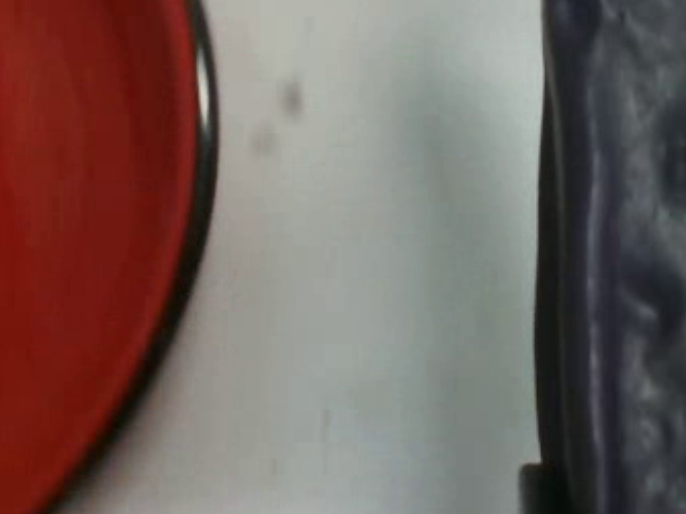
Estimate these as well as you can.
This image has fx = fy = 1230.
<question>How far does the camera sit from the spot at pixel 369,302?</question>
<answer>11.1 in</answer>
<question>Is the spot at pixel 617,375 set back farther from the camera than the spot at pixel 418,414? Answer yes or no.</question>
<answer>no</answer>
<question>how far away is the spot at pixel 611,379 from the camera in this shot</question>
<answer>5.9 in</answer>
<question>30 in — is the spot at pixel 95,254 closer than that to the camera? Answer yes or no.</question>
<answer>yes</answer>
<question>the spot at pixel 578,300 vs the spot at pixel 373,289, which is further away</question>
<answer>the spot at pixel 373,289</answer>
